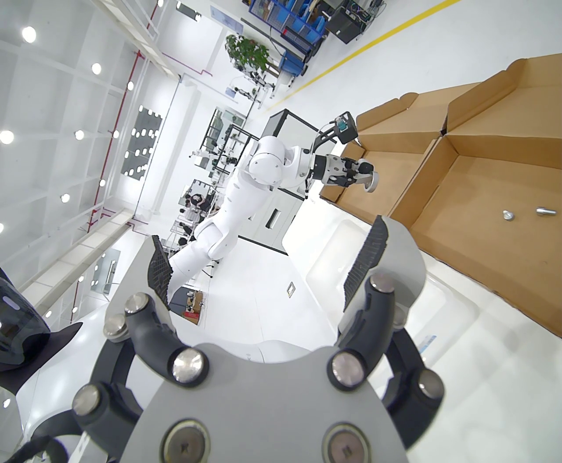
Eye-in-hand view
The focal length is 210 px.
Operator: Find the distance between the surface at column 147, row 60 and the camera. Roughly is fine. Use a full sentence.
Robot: The surface at column 147, row 60 is at a depth of 16 feet.
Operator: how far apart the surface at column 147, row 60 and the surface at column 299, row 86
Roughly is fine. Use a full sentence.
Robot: Going straight from the surface at column 147, row 60 to the surface at column 299, row 86 covers 12 feet.
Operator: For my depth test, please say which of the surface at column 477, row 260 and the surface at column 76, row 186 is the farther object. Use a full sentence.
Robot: In this photo, of the surface at column 477, row 260 and the surface at column 76, row 186, the more distant one is the surface at column 76, row 186.
